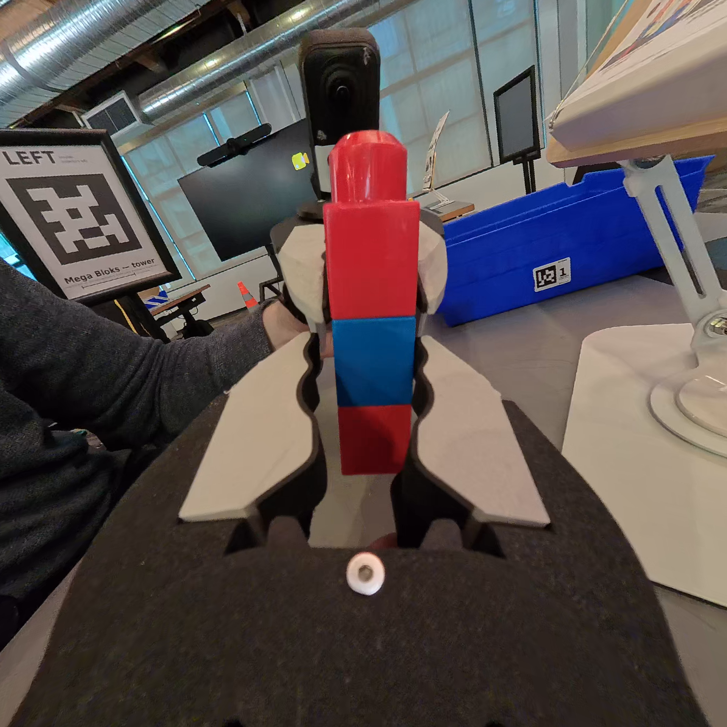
What's the camera's distance to the top red block at pixel 372,259? In inches, please. Answer in a sentence.
Answer:
It's roughly 4.0 inches from the lens.
What's the range from the camera to the bottom red block at pixel 373,438? In inches, please. Tell me briefly.
Answer:
Roughly 5.2 inches.
The point at 157,536 and the point at 53,325: how much farther off is the second one? In inches, please. Answer in a sentence.
Answer:
Depth difference is 9.4 inches.
Need the closer of the point at 636,545 and the point at 213,27 to the camera. Answer in a sentence.
Answer:
Pretty sure it's the point at 636,545.
Estimate how far from the lens the blue block at pixel 373,362 is. In inches, please. Answer in a sentence.
Answer:
I'd estimate 4.6 inches.
